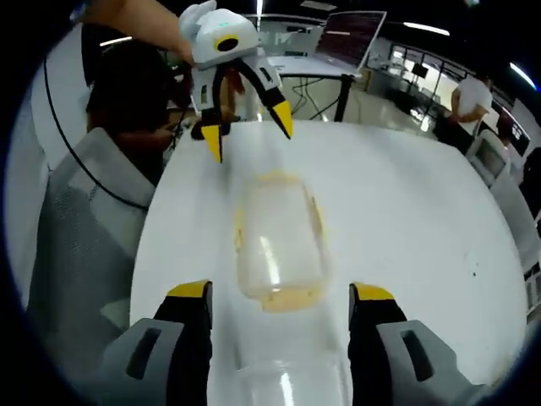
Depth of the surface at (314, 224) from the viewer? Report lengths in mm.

241

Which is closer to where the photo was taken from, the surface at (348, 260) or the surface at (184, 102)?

surface at (348, 260)

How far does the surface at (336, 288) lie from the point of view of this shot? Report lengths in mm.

186

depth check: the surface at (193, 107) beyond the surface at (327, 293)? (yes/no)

Yes.

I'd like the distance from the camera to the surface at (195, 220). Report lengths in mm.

239

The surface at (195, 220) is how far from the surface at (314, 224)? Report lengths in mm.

168

